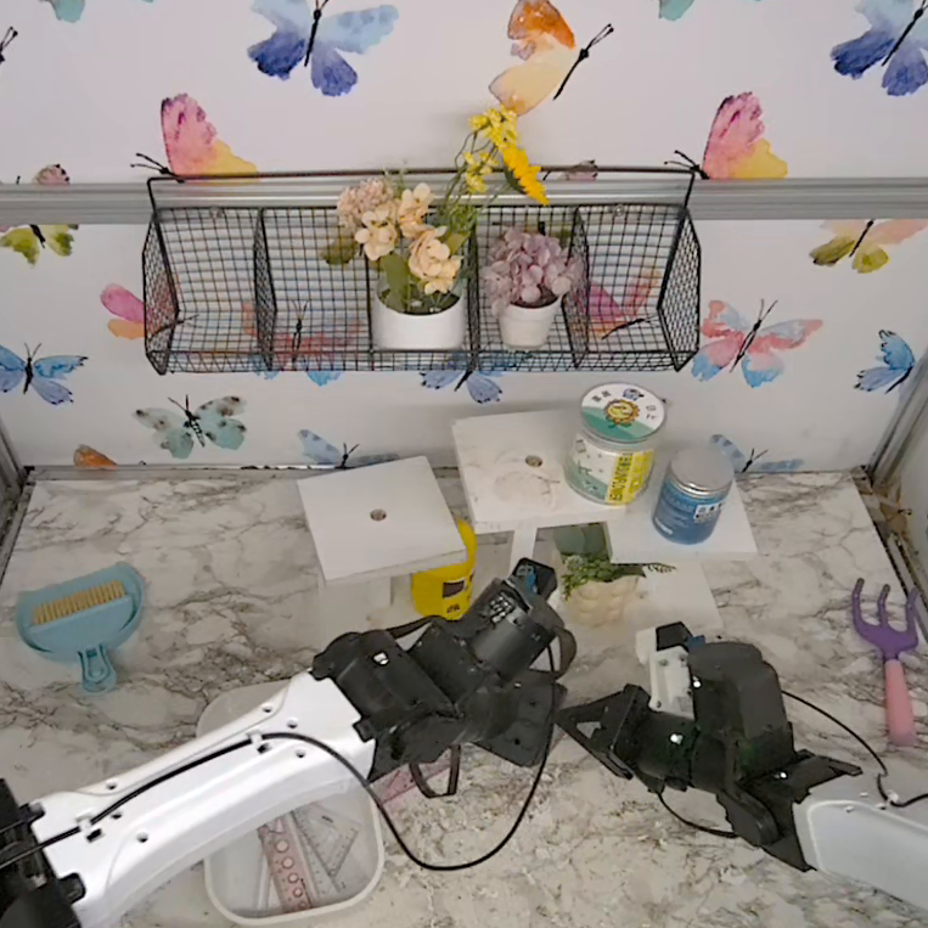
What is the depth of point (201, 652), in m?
1.060
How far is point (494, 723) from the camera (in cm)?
65.5
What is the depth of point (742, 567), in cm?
114.2
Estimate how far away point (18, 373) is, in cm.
115.3
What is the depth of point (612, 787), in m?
0.950
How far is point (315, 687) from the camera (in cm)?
53.4
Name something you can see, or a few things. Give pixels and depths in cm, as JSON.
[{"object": "pink straight ruler", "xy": [287, 851], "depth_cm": 90.4}, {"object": "teal dustpan brush", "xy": [79, 619], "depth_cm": 106.4}, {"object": "green lid jar", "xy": [611, 455], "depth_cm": 84.1}, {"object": "blue lid jar", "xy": [687, 506], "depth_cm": 90.4}]
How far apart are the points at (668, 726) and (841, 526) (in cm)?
55.9
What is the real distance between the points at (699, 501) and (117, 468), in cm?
79.0
